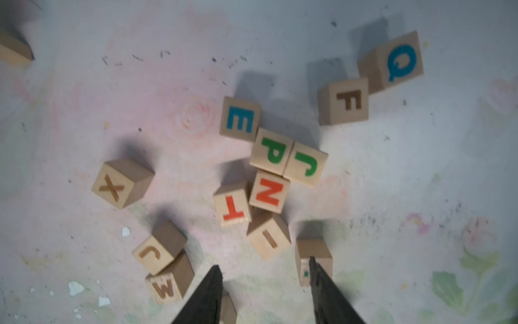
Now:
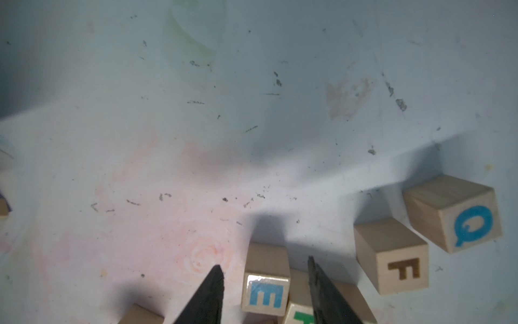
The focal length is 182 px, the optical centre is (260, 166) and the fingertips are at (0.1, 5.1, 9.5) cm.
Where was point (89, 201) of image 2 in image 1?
[101, 54]
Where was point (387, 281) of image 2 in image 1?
[336, 110]
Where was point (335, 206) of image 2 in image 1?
[303, 72]
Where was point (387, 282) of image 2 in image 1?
[336, 112]
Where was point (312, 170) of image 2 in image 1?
[286, 38]
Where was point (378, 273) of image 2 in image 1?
[330, 102]
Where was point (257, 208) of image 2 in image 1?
[240, 70]
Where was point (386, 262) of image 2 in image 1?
[335, 92]
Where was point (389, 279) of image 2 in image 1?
[338, 109]
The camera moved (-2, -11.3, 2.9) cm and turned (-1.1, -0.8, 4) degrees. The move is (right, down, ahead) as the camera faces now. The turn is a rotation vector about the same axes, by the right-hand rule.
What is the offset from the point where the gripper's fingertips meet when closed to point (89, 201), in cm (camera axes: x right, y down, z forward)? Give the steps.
Same point in image 1: (101, 54)
Lens distortion: small, but non-square pixels can throw off triangulation
Depth by eye ≈ 13.9 cm
Right of the camera ≈ -13.1 cm
Down from the camera ≈ 2.5 cm
From the fingertips = (right, down, depth) − fingertips = (-13.1, 2.5, 13.9) − (0.1, 5.1, 9.5) = (-13.2, -2.6, 4.4) cm
Between the fingers? no
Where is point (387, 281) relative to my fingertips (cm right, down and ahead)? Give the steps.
Same point in image 1: (336, 110)
Lens distortion: small
Without the rotation = (336, 110) rotated by (1.1, 0.8, -4) degrees = (335, 100)
Parallax in y = 100 − 281 = -181 px
Pixels from centre = 100 − 166 = -66 px
Depth = (focal length × move down − pixels from centre × move ahead) ÷ parallax = (182 × (-11.3) − (-66) × 2.9) ÷ (-181) = (-2056.6 − (-191.4)) ÷ (-181) = -1865.2 ÷ (-181) = 10.3 cm
Right of the camera ≈ 7.2 cm
Down from the camera ≈ 6.1 cm
From the fingertips = (right, down, depth) − fingertips = (7.2, 6.1, 10.3) − (0.1, 5.1, 9.5) = (7.1, 1.0, 0.8) cm
Between the fingers? no
